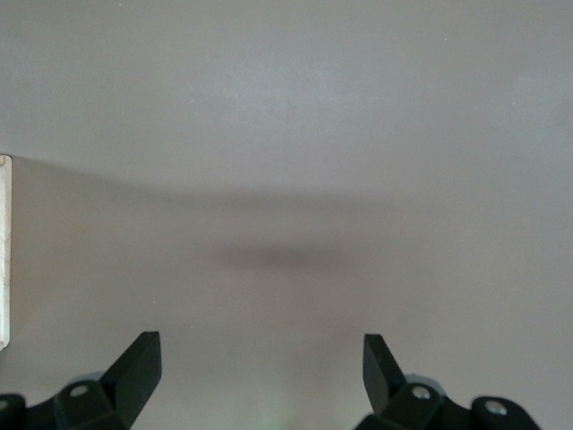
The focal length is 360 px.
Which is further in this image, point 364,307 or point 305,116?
point 364,307

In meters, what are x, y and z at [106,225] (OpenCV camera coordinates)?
(-0.294, 0.020, 0.565)

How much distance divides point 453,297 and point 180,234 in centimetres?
46.5

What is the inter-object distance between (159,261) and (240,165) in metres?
0.208

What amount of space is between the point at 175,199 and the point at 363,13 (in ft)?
1.267

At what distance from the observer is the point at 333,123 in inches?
20.93

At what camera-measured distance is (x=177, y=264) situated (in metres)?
0.584

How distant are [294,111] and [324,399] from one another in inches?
20.04

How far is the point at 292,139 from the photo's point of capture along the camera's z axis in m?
0.538

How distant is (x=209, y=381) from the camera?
2.085ft

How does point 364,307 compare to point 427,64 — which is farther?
point 364,307

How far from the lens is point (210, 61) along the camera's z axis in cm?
51.0

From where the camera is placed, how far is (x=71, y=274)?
59.6 centimetres

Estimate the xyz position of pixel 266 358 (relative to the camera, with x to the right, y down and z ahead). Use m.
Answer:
(-0.045, 0.257, 0.626)

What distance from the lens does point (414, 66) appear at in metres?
0.515

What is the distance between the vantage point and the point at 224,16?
0.499 meters

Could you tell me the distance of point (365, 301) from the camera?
1.978 ft

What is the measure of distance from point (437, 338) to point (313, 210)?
31.4cm

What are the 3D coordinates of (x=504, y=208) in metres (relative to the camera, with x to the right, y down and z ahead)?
(0.336, -0.007, 0.566)

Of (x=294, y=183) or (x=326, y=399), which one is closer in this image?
(x=294, y=183)

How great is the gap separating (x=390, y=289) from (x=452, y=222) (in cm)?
14.8
